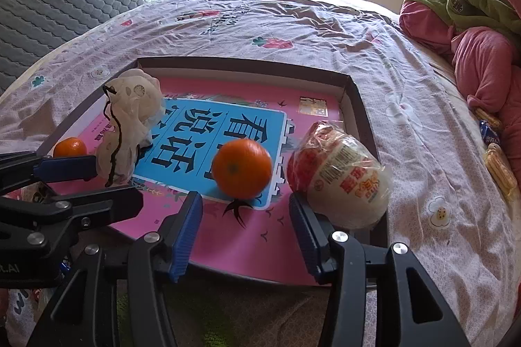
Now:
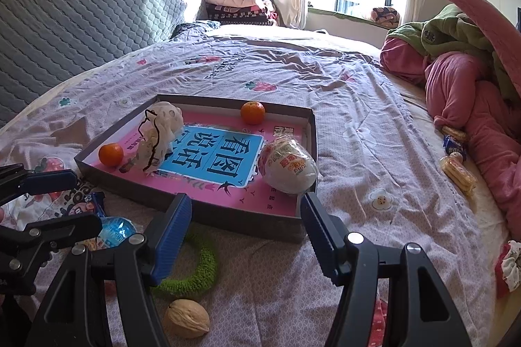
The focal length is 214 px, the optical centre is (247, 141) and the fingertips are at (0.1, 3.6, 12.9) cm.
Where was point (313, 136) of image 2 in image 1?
[361, 118]
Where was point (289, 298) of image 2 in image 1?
out of view
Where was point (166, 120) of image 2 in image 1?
[132, 101]
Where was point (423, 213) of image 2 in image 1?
[477, 228]
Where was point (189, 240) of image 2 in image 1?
[188, 306]
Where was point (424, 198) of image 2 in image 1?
[476, 207]
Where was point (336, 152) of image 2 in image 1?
[384, 139]
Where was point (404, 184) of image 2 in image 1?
[459, 187]
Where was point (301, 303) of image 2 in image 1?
out of view
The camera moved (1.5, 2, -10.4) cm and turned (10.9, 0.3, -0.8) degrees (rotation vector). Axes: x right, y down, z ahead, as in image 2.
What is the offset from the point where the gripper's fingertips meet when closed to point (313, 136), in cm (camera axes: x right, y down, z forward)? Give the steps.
In image 1: (361, 118)
Lens distortion: too large to triangulate
Depth ≈ 28.4 cm
Right of the camera ≈ 9.1 cm
Down from the camera ≈ -0.7 cm
From the fingertips = (right, down, depth) - fingertips = (9.1, -0.7, 28.4) - (0.1, 3.6, 12.9) = (9.0, -4.3, 15.5) cm
Would the fingertips close on that exact spot? no
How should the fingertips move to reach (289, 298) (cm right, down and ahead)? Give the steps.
In image 1: out of view, so can't triangulate
Depth ≈ 13.2 cm
Right of the camera ≈ 3.3 cm
Down from the camera ≈ 12.4 cm
From the fingertips = (right, down, depth) - fingertips = (3.3, 12.4, 13.2) - (0.1, 3.6, 12.9) = (3.2, 8.8, 0.3) cm
Would the fingertips close on that exact spot? no
